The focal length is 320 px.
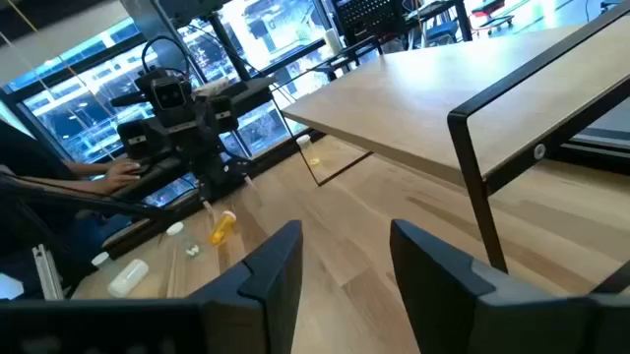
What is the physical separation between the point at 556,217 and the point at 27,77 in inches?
156.89

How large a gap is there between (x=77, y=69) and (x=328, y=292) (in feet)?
12.11

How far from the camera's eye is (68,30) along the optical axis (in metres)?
2.88

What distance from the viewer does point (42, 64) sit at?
113.60 inches

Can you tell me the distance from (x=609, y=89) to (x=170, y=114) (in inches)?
21.95

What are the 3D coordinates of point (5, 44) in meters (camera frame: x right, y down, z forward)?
(-2.748, -1.158, 2.762)

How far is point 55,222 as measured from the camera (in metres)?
0.68

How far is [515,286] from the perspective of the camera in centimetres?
6.2

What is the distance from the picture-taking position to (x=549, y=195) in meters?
0.32

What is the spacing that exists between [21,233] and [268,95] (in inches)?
29.27

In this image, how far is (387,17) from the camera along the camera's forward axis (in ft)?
7.76

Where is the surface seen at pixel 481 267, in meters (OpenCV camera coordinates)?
(0.036, 0.020, 0.070)

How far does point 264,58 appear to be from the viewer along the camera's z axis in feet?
10.74

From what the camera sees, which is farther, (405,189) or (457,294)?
(405,189)

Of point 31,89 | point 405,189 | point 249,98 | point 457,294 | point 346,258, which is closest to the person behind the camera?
point 457,294

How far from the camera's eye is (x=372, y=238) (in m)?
0.38

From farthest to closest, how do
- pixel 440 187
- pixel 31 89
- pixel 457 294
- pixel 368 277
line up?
pixel 31 89 > pixel 440 187 > pixel 368 277 > pixel 457 294

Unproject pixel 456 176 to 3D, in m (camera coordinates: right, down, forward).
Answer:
(0.069, -0.001, 0.162)

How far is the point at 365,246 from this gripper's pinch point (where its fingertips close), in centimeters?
27.2

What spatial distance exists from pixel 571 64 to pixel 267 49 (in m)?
3.37

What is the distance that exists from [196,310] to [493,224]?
156 millimetres

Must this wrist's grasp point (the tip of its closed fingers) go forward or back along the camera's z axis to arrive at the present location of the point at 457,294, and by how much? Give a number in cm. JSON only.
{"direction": "back", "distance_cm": 4.5}

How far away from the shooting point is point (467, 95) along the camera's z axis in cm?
23.1

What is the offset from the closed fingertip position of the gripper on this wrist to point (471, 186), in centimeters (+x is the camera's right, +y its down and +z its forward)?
(6.1, -1.4, 4.2)

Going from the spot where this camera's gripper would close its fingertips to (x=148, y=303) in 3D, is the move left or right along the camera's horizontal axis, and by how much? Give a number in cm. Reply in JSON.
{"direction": "left", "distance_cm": 3.0}

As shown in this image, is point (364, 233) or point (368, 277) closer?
point (368, 277)

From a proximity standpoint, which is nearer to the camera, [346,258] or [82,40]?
[346,258]
